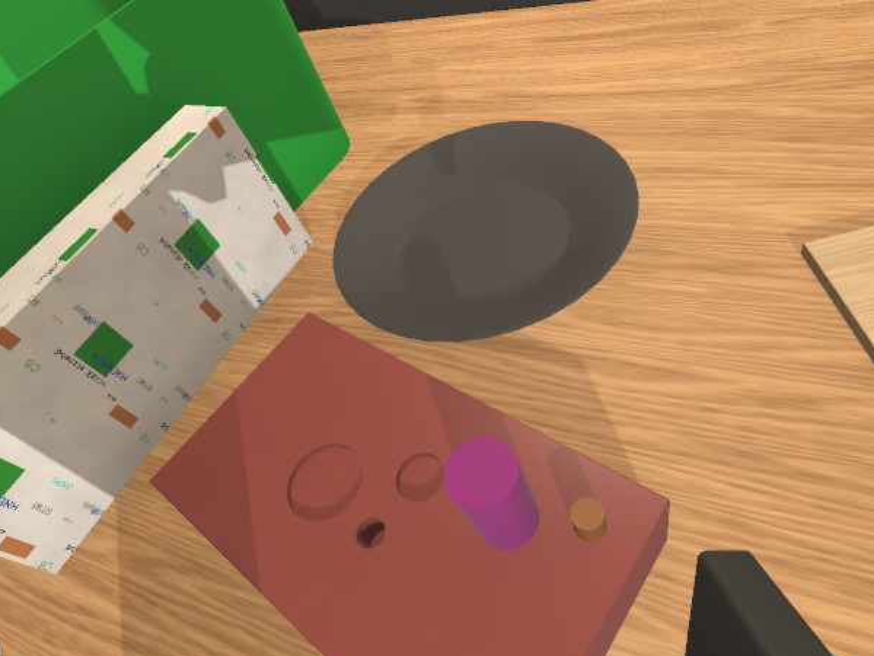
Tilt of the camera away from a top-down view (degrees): 42
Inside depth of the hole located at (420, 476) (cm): 0.4
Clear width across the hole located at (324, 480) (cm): 3.5
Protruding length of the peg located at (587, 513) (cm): 1.2
